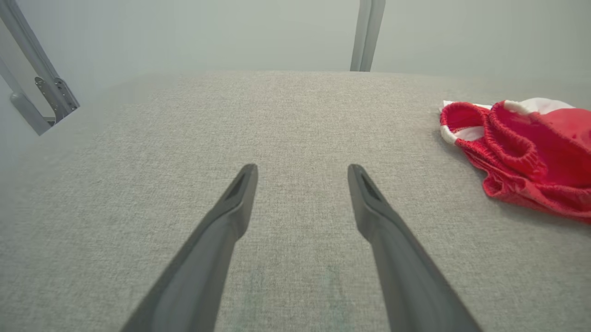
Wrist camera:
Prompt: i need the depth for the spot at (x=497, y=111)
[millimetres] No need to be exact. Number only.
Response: 201

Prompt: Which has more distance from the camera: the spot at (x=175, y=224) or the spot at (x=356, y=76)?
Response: spot at (x=356, y=76)

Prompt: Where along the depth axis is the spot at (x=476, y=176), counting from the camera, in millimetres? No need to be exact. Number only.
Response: 203

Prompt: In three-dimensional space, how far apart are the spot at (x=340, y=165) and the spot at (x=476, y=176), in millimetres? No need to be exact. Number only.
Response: 124

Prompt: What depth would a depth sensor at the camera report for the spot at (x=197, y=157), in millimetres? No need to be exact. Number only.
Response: 221

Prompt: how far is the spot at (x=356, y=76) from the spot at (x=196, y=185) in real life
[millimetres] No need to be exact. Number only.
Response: 317

